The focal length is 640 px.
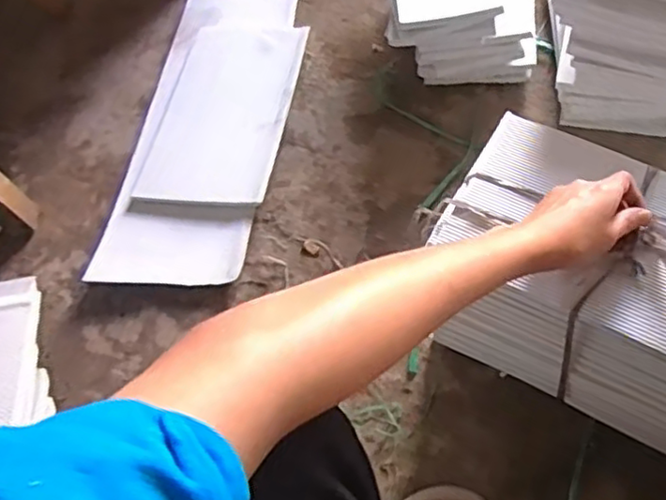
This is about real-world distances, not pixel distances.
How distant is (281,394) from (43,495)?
87 mm

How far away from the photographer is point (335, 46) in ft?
3.025

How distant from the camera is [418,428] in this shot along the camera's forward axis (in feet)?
2.219

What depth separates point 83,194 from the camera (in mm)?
894

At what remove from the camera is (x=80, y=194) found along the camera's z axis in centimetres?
89.6

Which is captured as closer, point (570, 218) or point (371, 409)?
point (570, 218)

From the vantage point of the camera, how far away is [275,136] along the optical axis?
2.757 feet

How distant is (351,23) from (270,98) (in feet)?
0.608

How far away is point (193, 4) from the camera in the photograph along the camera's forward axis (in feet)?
3.280

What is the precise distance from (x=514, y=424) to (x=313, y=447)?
392 millimetres

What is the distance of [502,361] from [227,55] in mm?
564

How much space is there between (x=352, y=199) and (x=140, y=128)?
12.42 inches

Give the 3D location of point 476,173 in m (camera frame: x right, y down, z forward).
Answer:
(0.126, -0.067, 0.538)

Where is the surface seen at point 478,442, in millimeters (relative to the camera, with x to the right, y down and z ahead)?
(155, 199, 666)

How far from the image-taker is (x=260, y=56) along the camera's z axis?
902mm

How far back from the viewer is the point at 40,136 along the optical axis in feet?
3.141

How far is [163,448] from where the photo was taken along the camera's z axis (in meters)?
0.231

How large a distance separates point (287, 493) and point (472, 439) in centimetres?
38.1

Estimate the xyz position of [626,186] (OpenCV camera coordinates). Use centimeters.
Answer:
(22.0, -4.8, 44.6)
